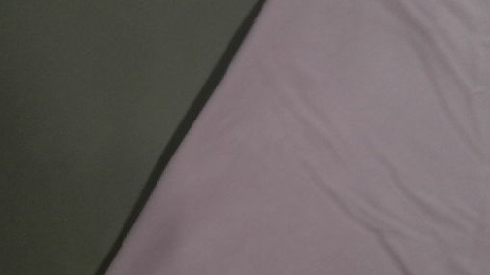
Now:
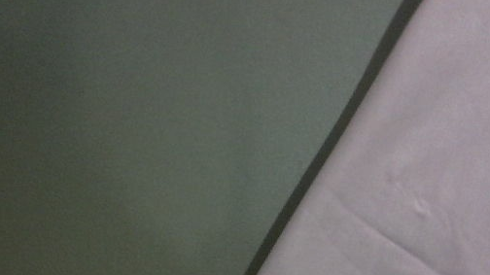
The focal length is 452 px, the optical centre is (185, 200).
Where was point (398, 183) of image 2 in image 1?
out of view
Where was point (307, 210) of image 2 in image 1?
out of view
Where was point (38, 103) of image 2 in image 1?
out of view
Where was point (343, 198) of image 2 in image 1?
out of view
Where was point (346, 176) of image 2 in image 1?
out of view
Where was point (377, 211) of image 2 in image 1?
out of view
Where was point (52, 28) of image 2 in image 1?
out of view
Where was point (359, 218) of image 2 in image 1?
out of view
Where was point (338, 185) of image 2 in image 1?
out of view
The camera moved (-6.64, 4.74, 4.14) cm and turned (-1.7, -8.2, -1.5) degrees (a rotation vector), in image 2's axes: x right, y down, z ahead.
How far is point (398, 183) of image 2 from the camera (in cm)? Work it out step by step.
In image 1: out of view, so can't triangulate
Estimated depth ≈ 18.5 cm
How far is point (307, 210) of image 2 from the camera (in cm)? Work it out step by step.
In image 1: out of view, so can't triangulate
Estimated depth ≈ 17.8 cm
